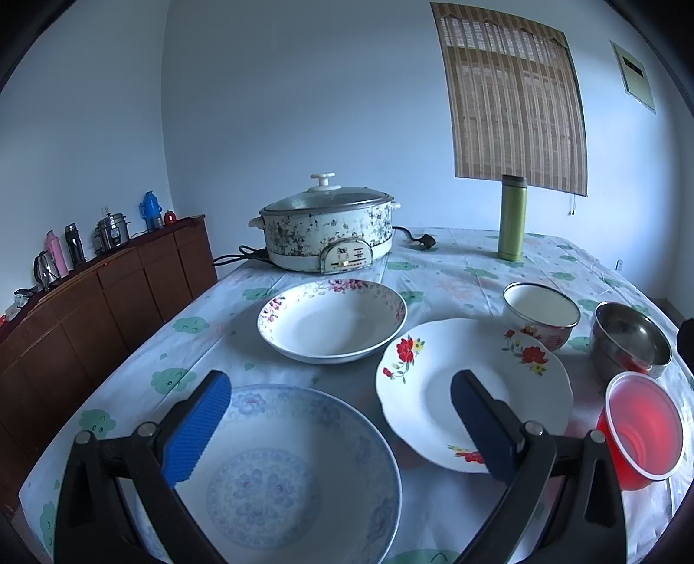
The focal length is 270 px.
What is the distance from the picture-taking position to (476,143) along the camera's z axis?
1450 mm

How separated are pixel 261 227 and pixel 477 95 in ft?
6.109

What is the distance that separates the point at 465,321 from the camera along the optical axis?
0.854ft

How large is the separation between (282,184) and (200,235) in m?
0.939

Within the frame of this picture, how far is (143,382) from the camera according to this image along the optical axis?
0.790 feet

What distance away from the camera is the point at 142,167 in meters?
1.742

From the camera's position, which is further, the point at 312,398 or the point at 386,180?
the point at 386,180

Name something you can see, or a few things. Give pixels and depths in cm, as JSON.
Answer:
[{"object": "blue plate", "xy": [278, 477], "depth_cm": 15.2}, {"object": "cooker", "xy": [328, 234], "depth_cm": 44.2}]

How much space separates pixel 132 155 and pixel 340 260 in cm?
249.1

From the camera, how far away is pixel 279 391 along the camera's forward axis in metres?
0.197

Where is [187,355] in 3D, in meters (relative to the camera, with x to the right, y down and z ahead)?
(-0.191, 0.074, 0.289)

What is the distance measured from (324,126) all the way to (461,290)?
1.739m

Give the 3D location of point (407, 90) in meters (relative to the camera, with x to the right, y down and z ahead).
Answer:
(0.461, -1.400, 1.360)

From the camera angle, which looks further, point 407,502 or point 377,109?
point 377,109

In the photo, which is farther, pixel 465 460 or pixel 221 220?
pixel 221 220

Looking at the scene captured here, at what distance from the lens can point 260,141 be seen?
175.2cm

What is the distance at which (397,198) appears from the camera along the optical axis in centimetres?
174.2

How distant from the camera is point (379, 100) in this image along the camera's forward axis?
1435 millimetres
